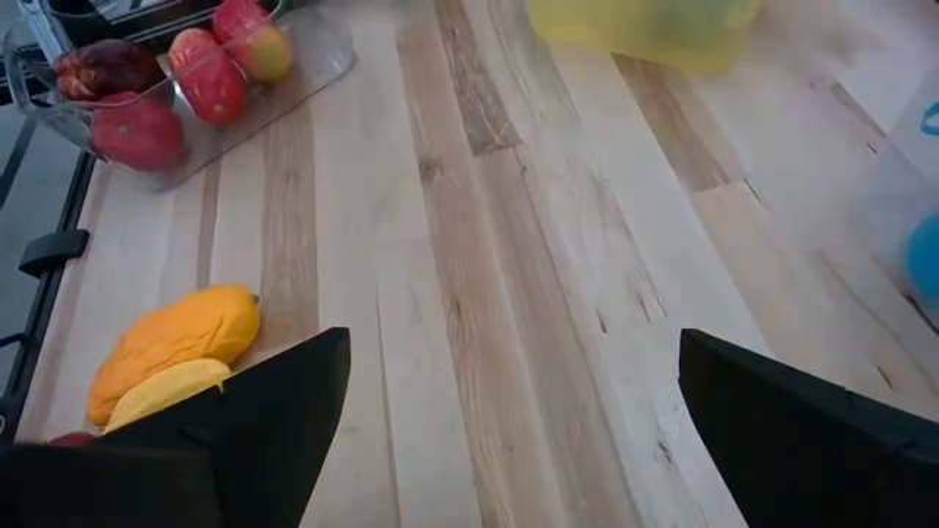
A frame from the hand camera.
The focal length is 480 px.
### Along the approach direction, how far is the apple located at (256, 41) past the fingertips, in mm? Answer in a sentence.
The apple located at (256, 41) lies ahead of the gripper tips, along the gripper axis, by 373 mm.

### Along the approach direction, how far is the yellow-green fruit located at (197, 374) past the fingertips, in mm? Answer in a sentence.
The yellow-green fruit located at (197, 374) lies ahead of the gripper tips, along the gripper axis, by 142 mm.

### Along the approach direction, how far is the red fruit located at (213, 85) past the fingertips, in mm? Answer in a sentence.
The red fruit located at (213, 85) lies ahead of the gripper tips, along the gripper axis, by 346 mm.

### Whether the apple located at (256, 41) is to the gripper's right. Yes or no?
No.

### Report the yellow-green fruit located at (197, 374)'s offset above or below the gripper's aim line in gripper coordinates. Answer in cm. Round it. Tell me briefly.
The gripper should go 10 cm down.

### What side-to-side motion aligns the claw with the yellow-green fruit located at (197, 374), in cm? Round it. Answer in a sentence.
Laterally, the yellow-green fruit located at (197, 374) lies away from the gripper tips by 17 cm left.

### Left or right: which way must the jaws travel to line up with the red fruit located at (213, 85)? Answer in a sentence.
Measured against the claw, the red fruit located at (213, 85) lies left.

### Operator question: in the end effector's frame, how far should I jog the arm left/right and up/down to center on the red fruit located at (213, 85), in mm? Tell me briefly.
The gripper should go 236 mm left and 58 mm up.

